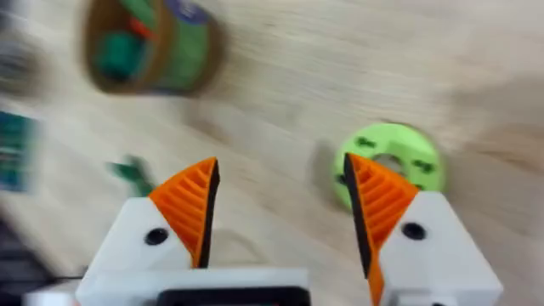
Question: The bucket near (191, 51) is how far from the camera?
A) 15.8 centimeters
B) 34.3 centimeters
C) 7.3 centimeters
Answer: B) 34.3 centimeters

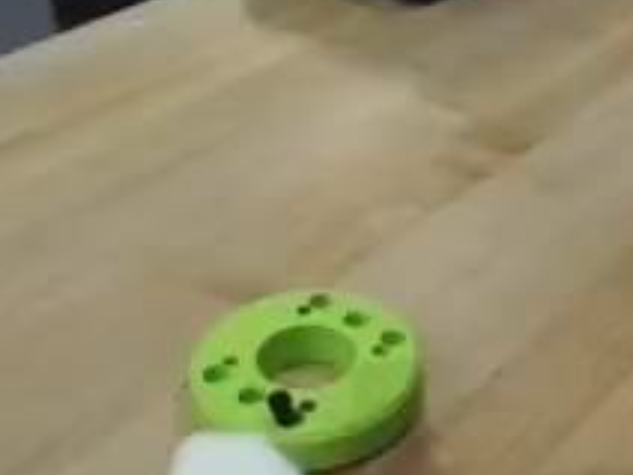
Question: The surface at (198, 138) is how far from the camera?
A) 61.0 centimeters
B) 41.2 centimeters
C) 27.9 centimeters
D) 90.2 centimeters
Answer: A) 61.0 centimeters

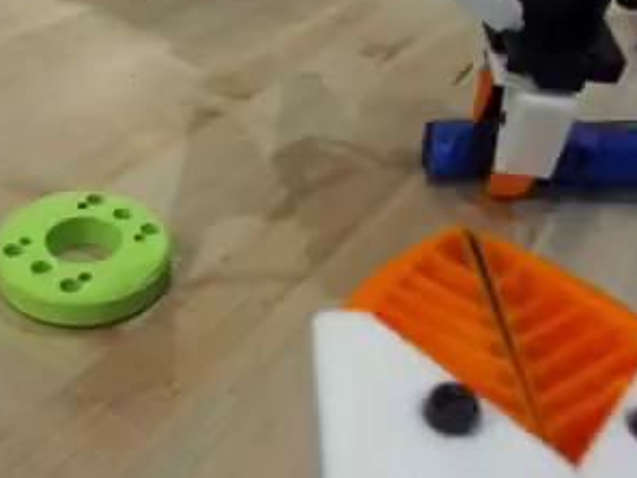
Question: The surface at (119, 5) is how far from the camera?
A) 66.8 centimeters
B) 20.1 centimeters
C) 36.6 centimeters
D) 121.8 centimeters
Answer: A) 66.8 centimeters

